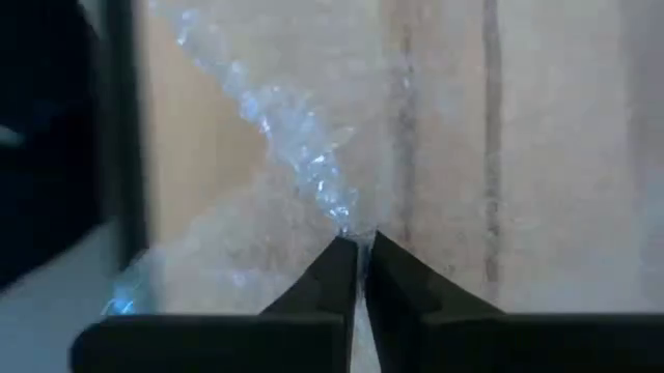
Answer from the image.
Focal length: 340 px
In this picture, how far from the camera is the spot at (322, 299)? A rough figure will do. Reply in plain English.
Maybe 6 cm.
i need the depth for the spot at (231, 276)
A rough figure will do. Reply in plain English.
It's 13 cm away.
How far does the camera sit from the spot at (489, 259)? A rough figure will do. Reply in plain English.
12 cm or so.
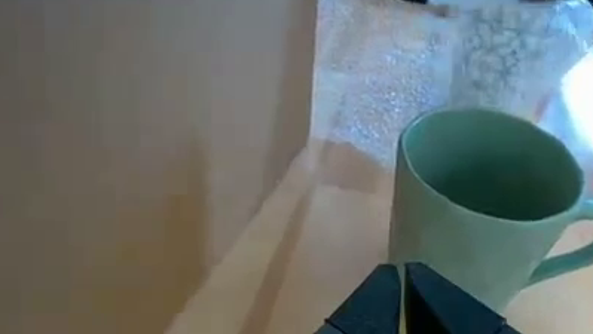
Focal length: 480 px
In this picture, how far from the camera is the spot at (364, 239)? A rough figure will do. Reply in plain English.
Maybe 30 cm.
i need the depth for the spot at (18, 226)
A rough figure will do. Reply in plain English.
It's 15 cm away.
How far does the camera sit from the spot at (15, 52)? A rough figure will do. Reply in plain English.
13 cm or so.
